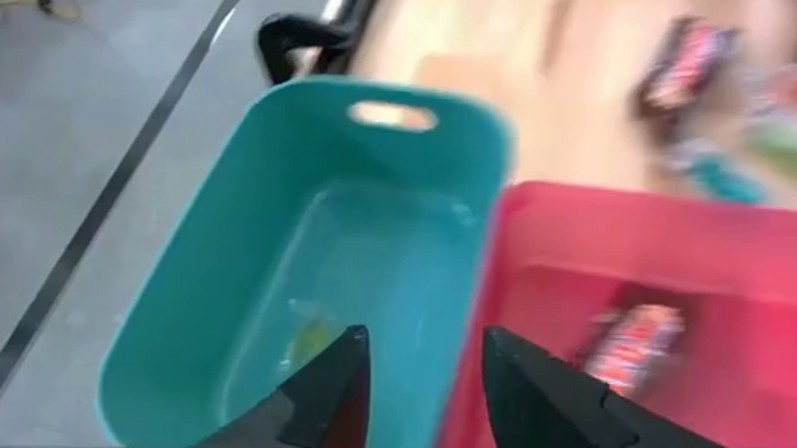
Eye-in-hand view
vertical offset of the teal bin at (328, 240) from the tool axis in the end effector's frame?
down by 1.4 inches
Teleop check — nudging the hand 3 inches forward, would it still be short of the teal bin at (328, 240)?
yes
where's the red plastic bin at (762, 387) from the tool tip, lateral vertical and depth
right by 6.7 inches, then down by 3.1 inches, then forward by 4.0 inches
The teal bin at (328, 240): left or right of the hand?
left
